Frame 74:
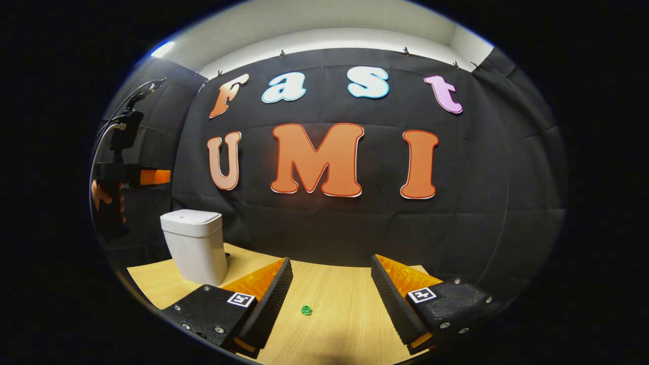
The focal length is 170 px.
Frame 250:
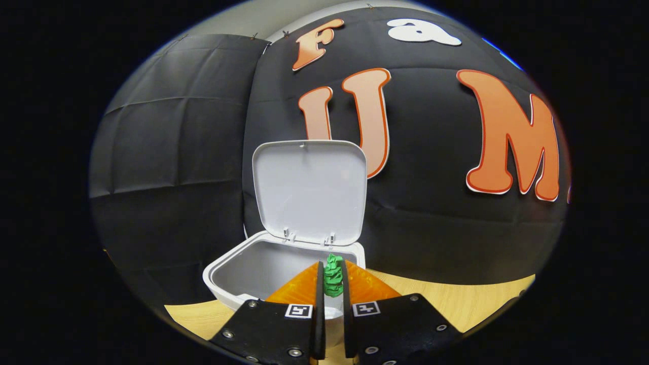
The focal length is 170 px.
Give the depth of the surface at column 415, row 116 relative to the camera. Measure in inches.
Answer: 11.1 inches
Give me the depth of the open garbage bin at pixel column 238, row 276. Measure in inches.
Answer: 7.8 inches
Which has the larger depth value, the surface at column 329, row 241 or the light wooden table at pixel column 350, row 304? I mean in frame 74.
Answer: The surface at column 329, row 241
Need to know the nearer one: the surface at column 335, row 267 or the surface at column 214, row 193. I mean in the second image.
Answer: The surface at column 335, row 267
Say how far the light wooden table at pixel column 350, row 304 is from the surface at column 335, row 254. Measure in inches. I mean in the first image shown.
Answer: 11.3 inches
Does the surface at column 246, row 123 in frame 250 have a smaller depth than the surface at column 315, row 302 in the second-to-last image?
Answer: No
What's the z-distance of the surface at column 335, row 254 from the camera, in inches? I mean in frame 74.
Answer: 26.1 inches
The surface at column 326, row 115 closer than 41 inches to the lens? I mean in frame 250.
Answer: Yes
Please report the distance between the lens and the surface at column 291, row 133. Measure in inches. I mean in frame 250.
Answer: 20.8 inches
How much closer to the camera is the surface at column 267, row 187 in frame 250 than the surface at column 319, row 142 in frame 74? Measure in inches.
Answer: 12.3 inches
